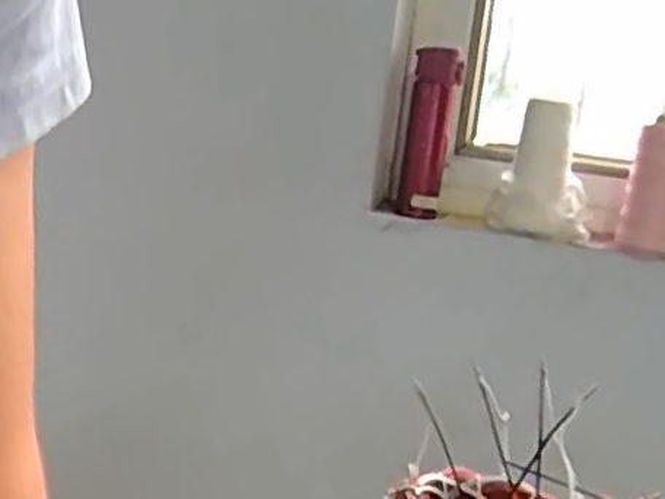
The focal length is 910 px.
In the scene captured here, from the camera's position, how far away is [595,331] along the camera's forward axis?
1.08 m

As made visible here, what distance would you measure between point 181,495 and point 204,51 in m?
0.52

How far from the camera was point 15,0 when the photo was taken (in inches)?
9.65

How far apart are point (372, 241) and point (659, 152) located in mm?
352

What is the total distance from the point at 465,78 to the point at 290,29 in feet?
0.78

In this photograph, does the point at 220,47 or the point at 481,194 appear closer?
the point at 220,47

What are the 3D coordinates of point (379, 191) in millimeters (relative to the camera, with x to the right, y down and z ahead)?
(62, -75, 1186)

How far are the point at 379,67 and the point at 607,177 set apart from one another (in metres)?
0.32

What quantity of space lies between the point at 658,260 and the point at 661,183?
9.1 centimetres

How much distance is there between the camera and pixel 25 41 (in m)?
0.25

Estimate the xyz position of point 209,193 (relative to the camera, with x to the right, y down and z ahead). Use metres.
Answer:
(-0.140, -0.064, 1.034)

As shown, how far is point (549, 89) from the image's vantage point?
138.2cm

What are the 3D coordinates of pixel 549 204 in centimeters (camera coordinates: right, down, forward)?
(25.9, -5.3, 108.0)

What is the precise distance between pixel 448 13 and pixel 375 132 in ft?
0.59

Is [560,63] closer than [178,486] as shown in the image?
No

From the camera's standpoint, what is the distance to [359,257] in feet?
3.69

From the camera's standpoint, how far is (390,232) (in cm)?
112.5

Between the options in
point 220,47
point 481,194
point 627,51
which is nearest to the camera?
point 220,47

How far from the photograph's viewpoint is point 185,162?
3.418 ft

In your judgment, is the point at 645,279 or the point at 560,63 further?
the point at 560,63

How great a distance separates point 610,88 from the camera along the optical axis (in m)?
1.30

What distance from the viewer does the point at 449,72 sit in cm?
111.5

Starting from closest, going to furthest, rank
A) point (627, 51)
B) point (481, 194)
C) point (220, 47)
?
point (220, 47) → point (481, 194) → point (627, 51)
